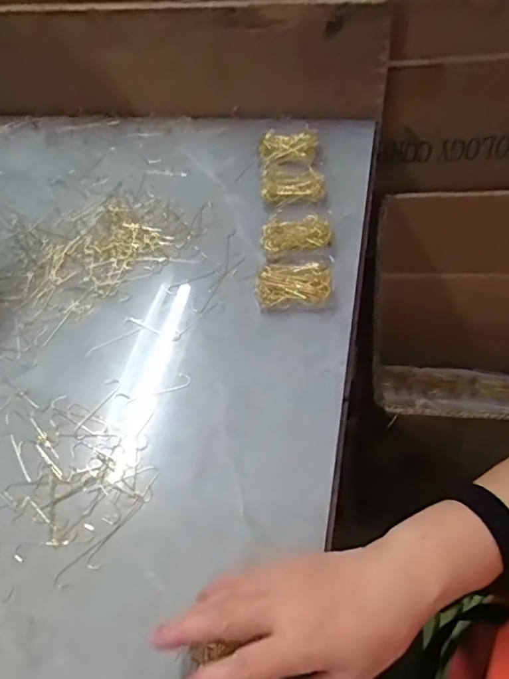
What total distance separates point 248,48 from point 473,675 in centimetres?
69.3

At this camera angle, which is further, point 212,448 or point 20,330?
point 20,330

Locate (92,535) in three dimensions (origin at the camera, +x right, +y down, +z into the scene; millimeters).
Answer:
(-126, 152, 410)

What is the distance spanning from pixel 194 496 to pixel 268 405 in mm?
100

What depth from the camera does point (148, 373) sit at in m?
0.497

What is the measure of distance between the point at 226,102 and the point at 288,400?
0.532m

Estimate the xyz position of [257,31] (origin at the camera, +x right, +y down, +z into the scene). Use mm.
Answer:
(3, -359, 615)

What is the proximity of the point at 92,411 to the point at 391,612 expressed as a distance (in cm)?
29.7

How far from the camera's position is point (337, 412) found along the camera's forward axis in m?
0.454

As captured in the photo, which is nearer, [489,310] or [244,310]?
[244,310]

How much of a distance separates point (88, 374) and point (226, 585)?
9.45 inches

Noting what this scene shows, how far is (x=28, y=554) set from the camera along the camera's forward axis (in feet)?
1.341

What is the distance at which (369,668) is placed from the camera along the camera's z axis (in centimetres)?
30.5

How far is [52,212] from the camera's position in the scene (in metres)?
0.663

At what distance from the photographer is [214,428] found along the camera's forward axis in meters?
0.457

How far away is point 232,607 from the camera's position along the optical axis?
0.332 m

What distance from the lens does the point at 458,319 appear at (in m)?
0.905

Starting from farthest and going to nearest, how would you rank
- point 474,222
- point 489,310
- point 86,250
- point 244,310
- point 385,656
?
point 489,310, point 474,222, point 86,250, point 244,310, point 385,656

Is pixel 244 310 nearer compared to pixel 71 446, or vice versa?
pixel 71 446

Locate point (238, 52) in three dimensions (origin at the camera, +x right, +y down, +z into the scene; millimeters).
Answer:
(-20, -367, 675)

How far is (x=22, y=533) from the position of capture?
0.418 metres

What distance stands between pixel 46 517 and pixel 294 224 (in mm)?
369

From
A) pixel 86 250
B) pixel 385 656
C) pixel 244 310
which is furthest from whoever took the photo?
pixel 86 250
